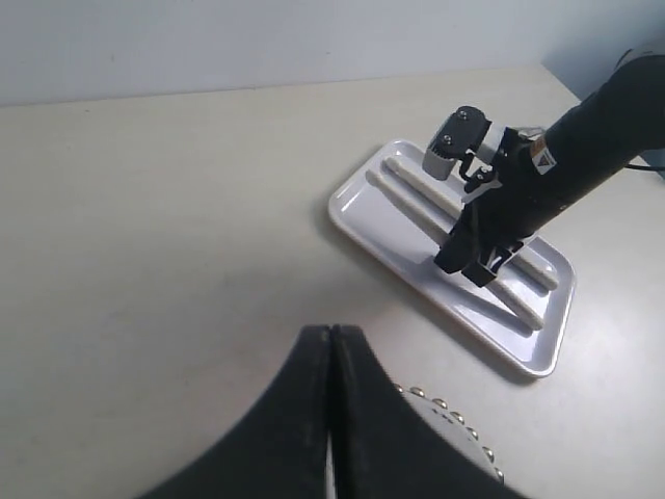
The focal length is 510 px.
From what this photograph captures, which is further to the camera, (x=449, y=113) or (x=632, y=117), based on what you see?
(x=449, y=113)

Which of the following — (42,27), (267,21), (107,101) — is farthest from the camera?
(267,21)

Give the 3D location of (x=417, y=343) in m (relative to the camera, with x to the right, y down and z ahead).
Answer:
(0.076, 0.102, 0.447)

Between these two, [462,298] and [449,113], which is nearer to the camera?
[462,298]

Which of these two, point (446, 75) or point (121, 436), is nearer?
point (121, 436)

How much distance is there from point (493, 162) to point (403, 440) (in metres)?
0.374

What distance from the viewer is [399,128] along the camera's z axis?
0.652 m

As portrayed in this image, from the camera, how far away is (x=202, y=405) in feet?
1.131

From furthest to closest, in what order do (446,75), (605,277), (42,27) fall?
(446,75) → (605,277) → (42,27)

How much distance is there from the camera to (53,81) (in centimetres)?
45.0

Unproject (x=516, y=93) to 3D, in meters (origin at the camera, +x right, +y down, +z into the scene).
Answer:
(0.311, -0.222, 0.858)

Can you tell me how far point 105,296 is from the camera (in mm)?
367

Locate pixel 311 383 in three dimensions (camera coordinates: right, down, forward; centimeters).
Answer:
(-0.3, 2.7, 8.8)

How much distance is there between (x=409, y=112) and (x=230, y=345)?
16.94 inches

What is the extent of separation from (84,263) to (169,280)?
0.061 m

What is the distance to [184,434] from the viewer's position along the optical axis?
330 millimetres

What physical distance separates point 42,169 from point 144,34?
0.152 meters

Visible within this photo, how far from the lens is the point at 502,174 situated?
41.1cm

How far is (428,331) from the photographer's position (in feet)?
1.512

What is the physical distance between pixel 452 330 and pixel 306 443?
42.3 cm

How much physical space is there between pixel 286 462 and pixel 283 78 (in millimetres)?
584

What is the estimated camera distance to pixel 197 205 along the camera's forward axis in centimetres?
45.0

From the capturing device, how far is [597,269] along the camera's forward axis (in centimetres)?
62.3
